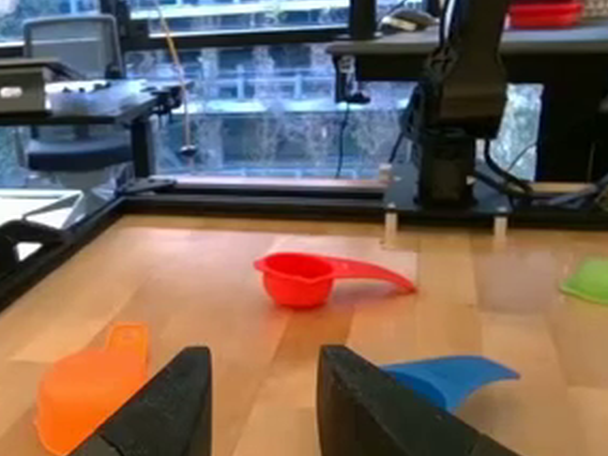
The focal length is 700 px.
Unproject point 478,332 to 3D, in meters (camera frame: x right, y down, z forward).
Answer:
(0.124, 0.077, 0.526)

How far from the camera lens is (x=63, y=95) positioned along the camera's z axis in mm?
2074

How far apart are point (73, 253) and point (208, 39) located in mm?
2826

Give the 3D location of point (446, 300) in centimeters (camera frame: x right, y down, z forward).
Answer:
(11.1, 5.9, 57.9)

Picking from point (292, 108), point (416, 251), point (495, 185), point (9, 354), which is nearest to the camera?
point (9, 354)

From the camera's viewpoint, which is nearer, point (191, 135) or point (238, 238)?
point (238, 238)

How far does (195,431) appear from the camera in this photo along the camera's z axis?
0.08 m

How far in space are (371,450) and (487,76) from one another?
63.9 cm

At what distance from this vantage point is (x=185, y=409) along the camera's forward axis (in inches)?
3.13

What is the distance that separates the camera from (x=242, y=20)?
130.13 inches

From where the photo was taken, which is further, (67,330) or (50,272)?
(50,272)

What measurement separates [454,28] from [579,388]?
34.2 centimetres

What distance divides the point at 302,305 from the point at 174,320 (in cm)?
10.3

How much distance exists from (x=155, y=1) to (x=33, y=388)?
3.16 m

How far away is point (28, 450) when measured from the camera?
0.38m

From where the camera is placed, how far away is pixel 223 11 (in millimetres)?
3301

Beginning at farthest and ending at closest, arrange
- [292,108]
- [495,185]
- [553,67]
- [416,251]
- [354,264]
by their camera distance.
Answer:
[292,108]
[553,67]
[495,185]
[416,251]
[354,264]

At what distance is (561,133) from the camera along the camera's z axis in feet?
3.66

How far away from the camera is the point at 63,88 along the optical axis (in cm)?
211.0

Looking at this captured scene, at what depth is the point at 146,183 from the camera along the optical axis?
2.858ft

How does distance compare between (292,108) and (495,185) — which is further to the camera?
(292,108)

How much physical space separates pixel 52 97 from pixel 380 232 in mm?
1622

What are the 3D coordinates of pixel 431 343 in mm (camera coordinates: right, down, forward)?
(88, 83, 511)
